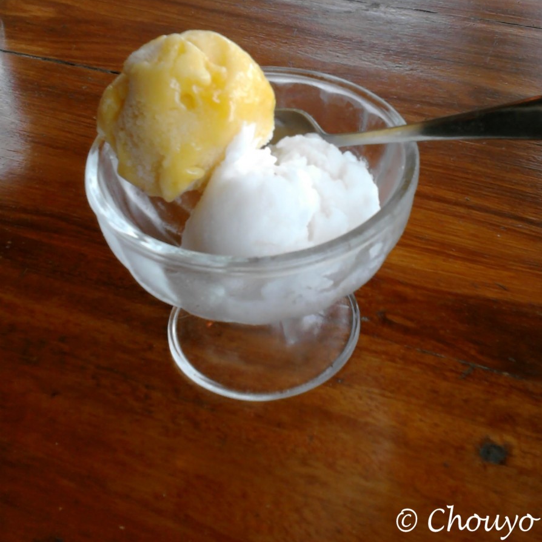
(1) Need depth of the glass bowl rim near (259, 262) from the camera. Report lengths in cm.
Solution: That's 30.0 centimeters.
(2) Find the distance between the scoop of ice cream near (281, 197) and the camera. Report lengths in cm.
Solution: Depth: 32.1 centimeters.
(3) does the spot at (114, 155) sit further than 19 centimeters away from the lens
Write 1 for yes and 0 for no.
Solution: 1
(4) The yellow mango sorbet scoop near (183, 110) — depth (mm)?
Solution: Depth: 317 millimeters.
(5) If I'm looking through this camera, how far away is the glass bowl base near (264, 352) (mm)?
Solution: Depth: 355 millimeters.
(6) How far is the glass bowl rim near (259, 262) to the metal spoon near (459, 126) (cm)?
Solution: Approximately 7.9 centimeters.
